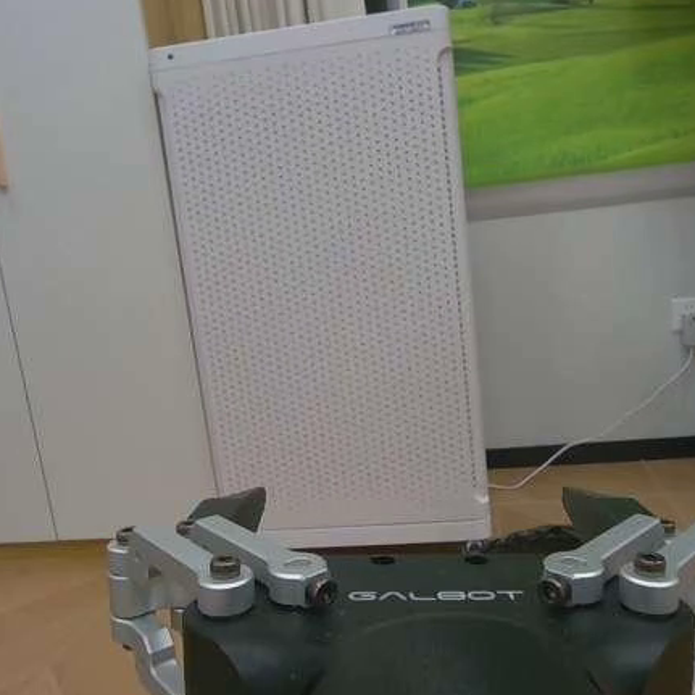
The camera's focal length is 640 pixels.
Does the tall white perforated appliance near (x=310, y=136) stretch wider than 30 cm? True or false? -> true
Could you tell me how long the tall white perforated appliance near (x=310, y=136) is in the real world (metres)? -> about 0.964 m
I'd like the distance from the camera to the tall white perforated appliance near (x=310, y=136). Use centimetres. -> about 113.4 cm
